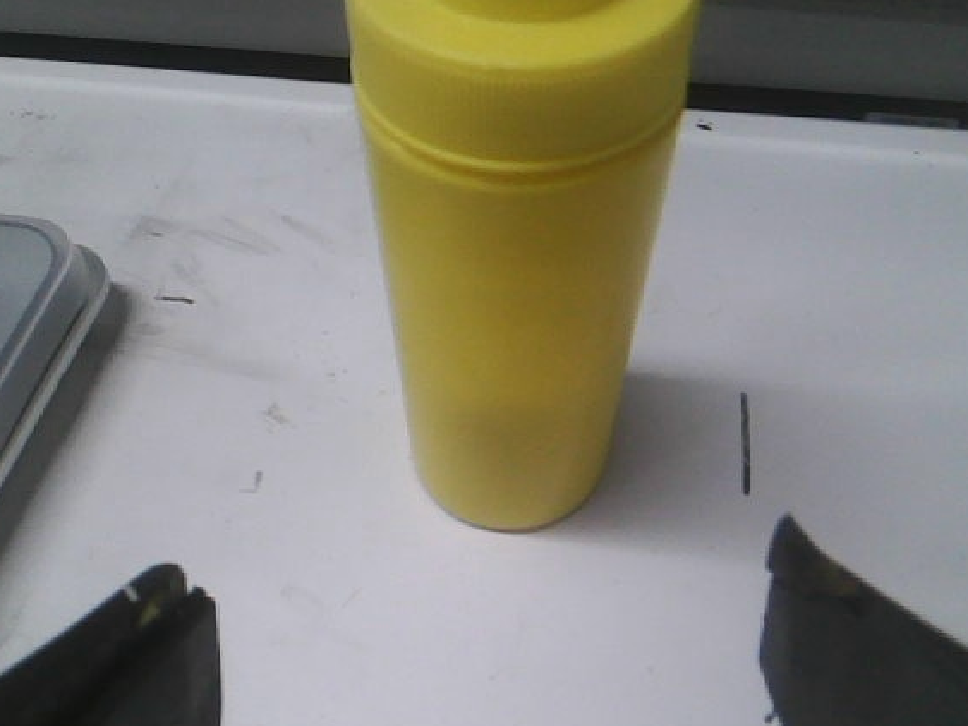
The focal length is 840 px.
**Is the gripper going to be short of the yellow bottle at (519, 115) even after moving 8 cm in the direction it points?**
No

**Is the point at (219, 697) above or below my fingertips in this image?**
Below

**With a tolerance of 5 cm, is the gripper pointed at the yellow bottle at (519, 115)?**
No

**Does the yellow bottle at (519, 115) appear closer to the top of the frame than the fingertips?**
Yes

